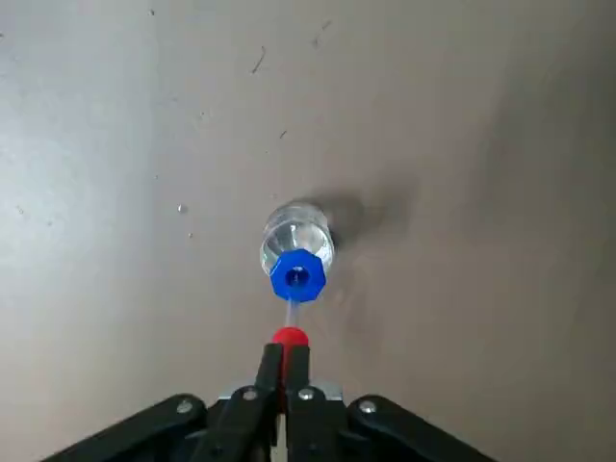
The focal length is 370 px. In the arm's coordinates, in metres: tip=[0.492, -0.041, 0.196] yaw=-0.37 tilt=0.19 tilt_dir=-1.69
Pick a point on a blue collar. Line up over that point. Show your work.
Blue collar: at (295, 275)
Going straight down, the gripper lands at: (289, 277)
Error right in the picture ≈ 0.004 m
Error up in the picture ≈ -0.002 m
Picture right, in the arm's axes = (cos(yaw), sin(yaw)) = (cos(-0.37), sin(-0.37)) = (0.932, -0.362)
Picture up, in the arm's axes = (-sin(yaw), cos(yaw)) = (0.362, 0.932)
Move = error right × picture right + error up × picture up = 0.004 × (0.932, -0.362) + (-0.002) × (0.362, 0.932) = (0.003, -0.003) m
New position = tip + move = (0.492, -0.041) + (0.003, -0.003) = (0.495, -0.044) m
Distance to move = √(0.003² + (-0.003)²) = 0.004 m
Lined up before moving (within 0.02 m)? 0.004 < 0.02, so yes
